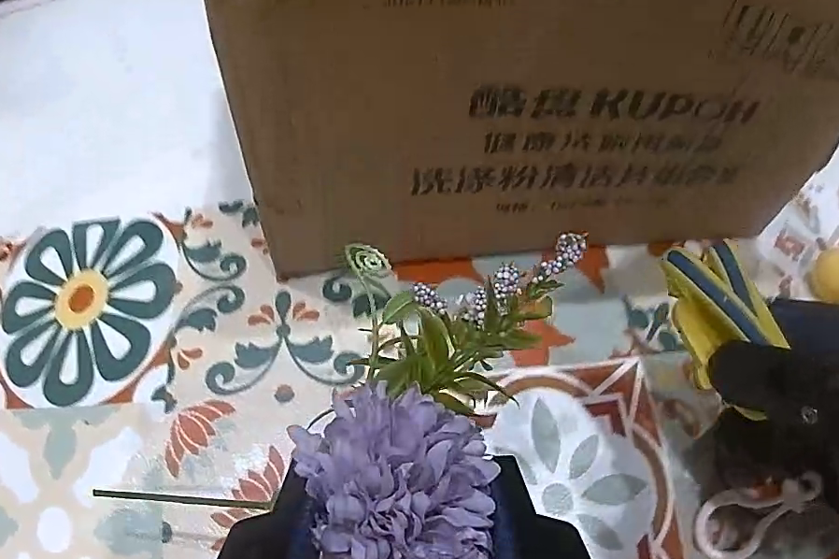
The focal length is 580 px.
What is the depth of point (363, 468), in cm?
9.7
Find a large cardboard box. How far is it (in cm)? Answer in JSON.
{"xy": [494, 26], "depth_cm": 12.8}
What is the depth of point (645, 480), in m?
0.192
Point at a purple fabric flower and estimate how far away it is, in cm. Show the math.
Pixel: (396, 474)
Edge pixels: (314, 531), (492, 498)
Size in pixels = sqrt((492 - 314)^2 + (531 - 498)^2) = 181 px
Actual size: about 3.3 cm
Distance = focal length * actual size / size in pixels = 580 * 3.3 / 181 = 10.6 cm
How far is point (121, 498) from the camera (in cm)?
18.5
